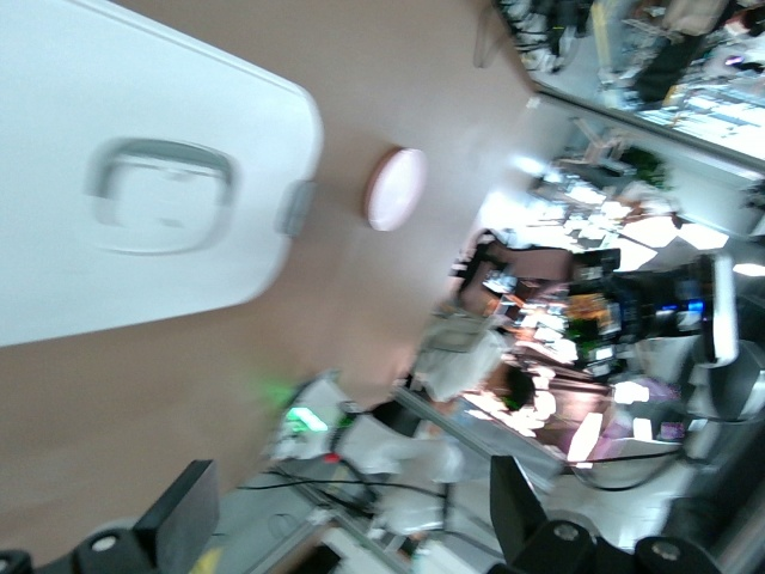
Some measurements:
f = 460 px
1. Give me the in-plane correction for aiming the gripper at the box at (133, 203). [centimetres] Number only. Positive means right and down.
[-18.3, -11.3]
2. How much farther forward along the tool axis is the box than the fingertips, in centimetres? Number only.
19.7
